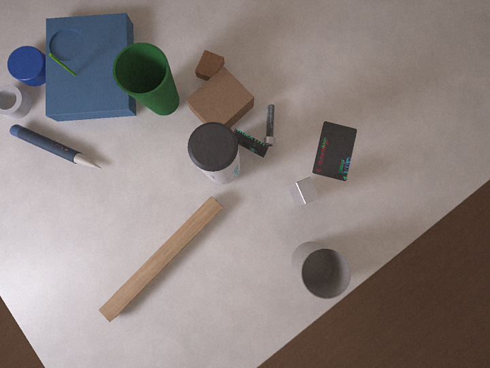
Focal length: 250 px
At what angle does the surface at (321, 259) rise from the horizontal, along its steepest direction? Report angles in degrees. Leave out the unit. 0
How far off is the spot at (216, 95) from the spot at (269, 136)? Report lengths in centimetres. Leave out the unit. 9.8
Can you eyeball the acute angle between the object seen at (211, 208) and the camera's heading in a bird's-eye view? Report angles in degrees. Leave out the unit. 44
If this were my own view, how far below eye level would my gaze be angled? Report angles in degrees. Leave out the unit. 84
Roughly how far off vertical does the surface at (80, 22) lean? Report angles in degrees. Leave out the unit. 90
